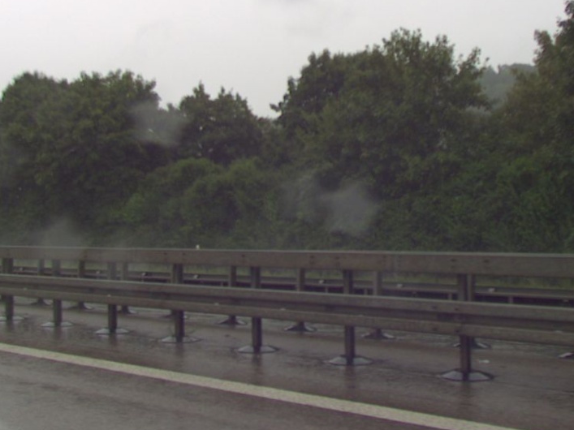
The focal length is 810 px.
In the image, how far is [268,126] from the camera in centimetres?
5610

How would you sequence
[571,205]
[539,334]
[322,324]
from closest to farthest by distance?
[539,334] < [322,324] < [571,205]

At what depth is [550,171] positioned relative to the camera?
30983 mm

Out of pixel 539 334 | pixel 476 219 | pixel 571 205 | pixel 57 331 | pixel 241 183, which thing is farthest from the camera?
pixel 241 183

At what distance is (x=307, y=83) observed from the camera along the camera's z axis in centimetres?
4446

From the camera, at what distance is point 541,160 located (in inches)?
1511

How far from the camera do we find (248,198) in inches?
1635

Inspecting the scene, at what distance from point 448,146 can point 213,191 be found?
13081mm

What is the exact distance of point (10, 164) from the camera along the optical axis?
53157mm

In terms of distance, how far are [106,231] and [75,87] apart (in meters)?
10.9

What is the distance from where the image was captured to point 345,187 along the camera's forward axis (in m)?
35.1

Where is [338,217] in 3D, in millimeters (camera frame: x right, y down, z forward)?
(2271, 99, 36604)

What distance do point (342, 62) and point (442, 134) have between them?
10793mm

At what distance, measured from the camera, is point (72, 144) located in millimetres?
47926

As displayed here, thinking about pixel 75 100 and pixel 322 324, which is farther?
pixel 75 100

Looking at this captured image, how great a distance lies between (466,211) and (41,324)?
908 inches

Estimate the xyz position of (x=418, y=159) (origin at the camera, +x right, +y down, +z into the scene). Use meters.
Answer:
(5.62, -2.31, 34.91)

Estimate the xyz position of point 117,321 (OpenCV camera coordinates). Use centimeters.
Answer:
(-275, 167, 1301)

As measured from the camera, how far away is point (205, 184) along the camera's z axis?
43223 millimetres

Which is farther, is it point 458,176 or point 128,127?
point 128,127

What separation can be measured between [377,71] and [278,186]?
719 cm

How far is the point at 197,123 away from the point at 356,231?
19.1 metres

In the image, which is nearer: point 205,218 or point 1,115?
point 205,218
